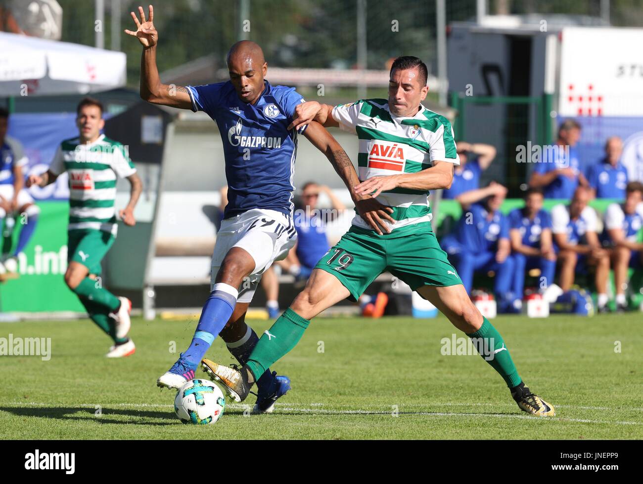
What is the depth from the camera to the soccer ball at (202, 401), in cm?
635.9
